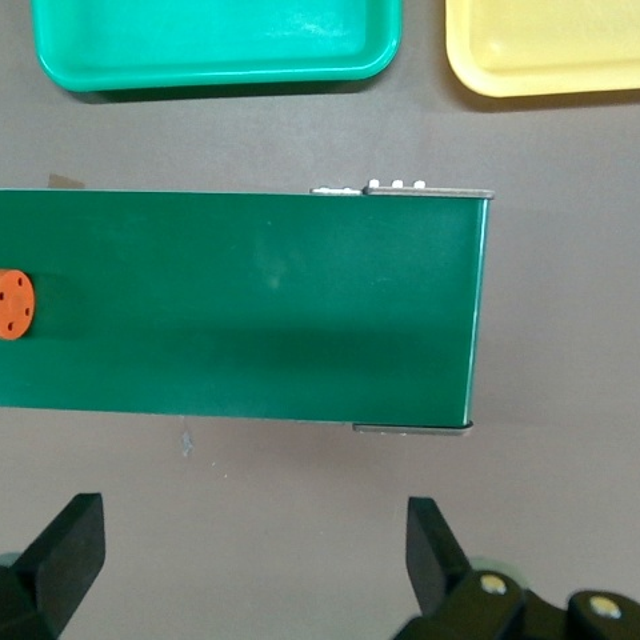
Q1. Estimate the left/right move needed to align the gripper with the yellow tray at column 514, row 47. [mm] Reply in plain English.
A1. For the yellow tray at column 514, row 47: 167 millimetres to the right.

Q2. Is the green tray at column 298, row 307 within a radius of 90 millimetres around the gripper fingertips?
A2. no

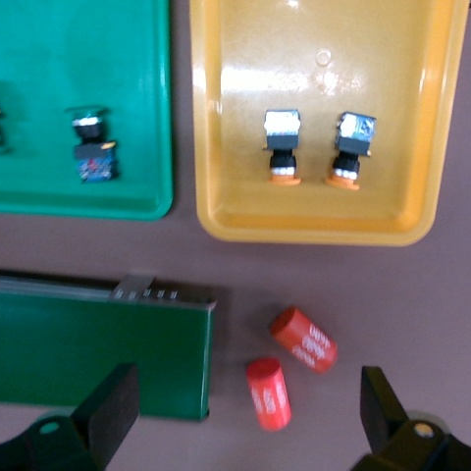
Q3. Estimate the left/right move needed to align the gripper with the green tray at column 52, row 56. [mm] Reply in plain English.
A3. For the green tray at column 52, row 56: 225 millimetres to the left.

Q4. Is the yellow tray at column 390, row 51 within a radius of 700 millimetres around the gripper fingertips?
A4. yes

